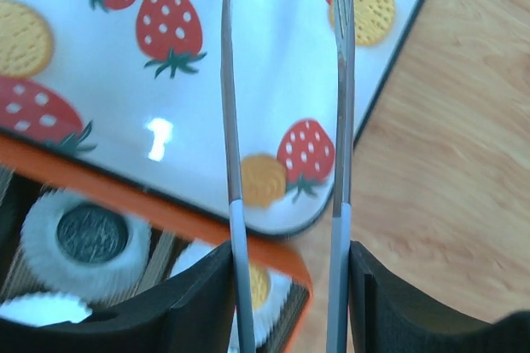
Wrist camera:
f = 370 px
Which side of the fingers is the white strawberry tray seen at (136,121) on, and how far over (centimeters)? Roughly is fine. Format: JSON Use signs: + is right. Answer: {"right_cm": -12}
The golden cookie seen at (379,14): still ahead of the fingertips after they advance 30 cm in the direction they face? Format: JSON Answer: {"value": false}
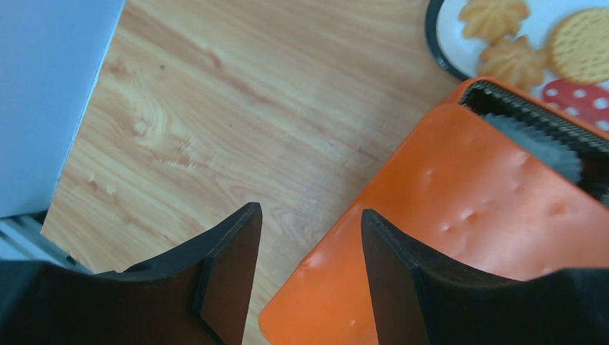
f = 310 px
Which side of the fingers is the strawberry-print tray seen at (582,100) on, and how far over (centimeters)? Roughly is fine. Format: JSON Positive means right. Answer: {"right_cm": 18}
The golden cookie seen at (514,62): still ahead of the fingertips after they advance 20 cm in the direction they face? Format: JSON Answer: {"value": false}
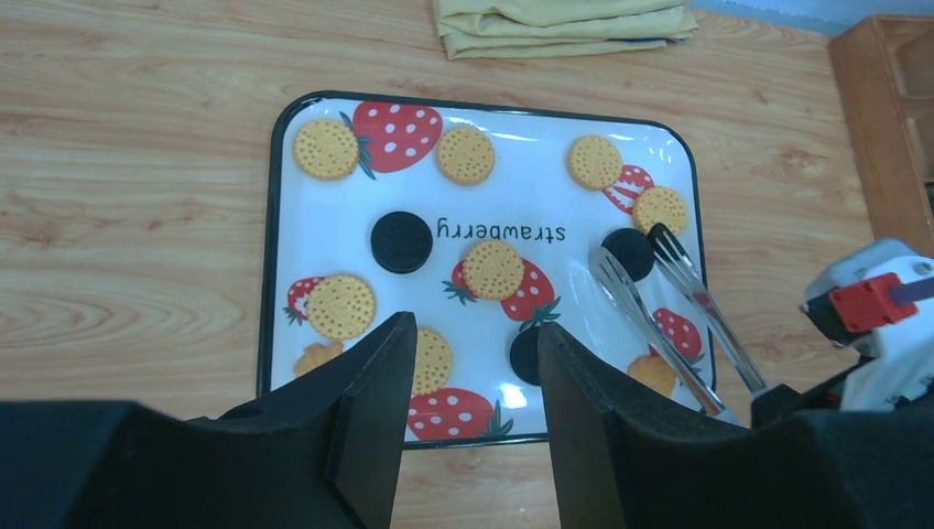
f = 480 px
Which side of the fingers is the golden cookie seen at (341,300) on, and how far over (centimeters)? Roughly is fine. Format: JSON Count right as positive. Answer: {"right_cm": -10}
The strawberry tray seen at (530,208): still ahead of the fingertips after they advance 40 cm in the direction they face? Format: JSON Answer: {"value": false}
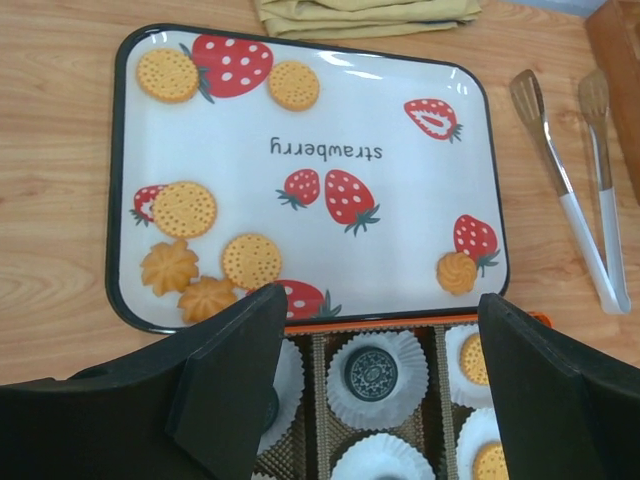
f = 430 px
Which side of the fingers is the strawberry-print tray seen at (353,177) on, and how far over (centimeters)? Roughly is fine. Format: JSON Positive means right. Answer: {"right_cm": -3}
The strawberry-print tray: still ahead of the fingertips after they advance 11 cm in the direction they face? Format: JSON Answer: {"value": true}
